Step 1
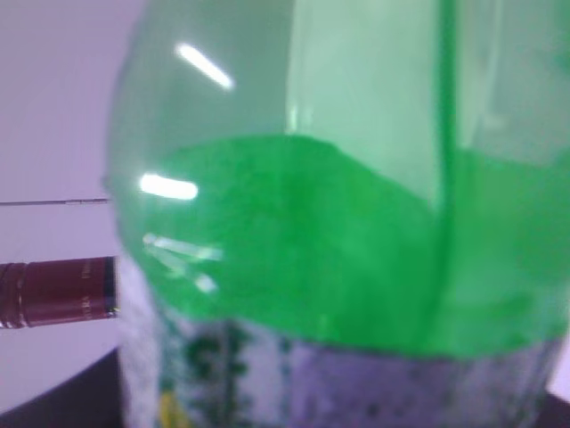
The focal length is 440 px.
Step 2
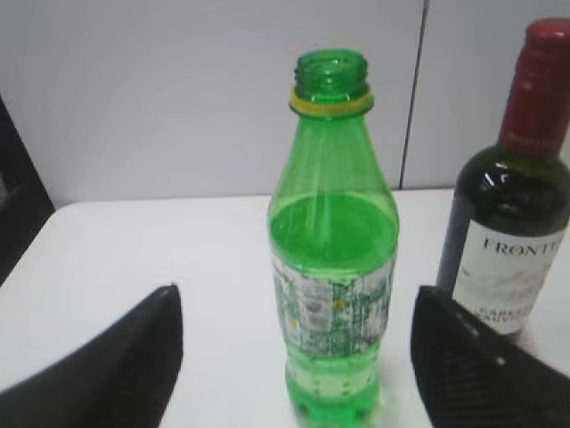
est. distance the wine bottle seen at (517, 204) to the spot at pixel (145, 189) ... 0.416 m
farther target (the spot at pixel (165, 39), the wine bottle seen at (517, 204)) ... The spot at pixel (165, 39)
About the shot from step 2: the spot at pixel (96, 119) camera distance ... 0.466 m
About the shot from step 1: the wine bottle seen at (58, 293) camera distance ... 0.204 m
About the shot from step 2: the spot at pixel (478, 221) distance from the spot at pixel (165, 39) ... 0.333 m
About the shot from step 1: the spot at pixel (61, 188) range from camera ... 0.406 m
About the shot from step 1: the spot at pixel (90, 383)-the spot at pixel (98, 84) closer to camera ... The spot at pixel (90, 383)
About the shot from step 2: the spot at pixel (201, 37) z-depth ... 0.422 m
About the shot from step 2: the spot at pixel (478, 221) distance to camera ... 0.240 m
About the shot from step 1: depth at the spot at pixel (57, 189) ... 0.405 m
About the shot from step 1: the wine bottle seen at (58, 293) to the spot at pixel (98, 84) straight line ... 0.249 m
